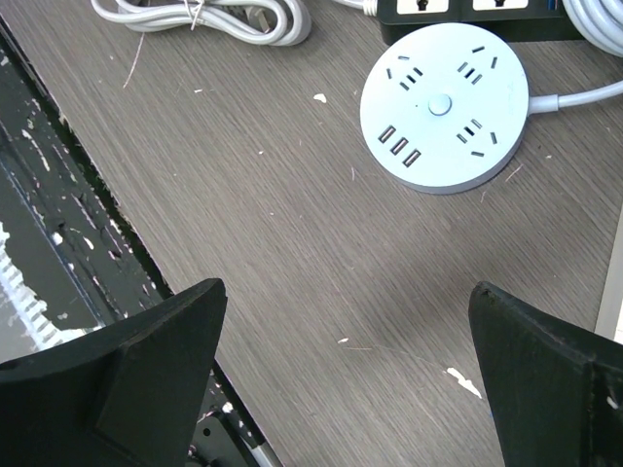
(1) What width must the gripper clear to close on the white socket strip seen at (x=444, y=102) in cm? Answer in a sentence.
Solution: From the image, the width of the white socket strip seen at (x=444, y=102) is estimated at 10.7 centimeters.
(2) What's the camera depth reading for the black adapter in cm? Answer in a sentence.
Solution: The black adapter appears at a camera distance of 26.5 centimeters.
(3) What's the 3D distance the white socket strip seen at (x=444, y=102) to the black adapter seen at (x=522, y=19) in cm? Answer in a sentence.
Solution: A straight line from the white socket strip seen at (x=444, y=102) to the black adapter seen at (x=522, y=19) would be 7.2 centimeters long.
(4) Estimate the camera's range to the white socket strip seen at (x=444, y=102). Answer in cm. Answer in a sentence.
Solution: From the viewpoint of this photo, the white socket strip seen at (x=444, y=102) is 26.9 centimeters away.
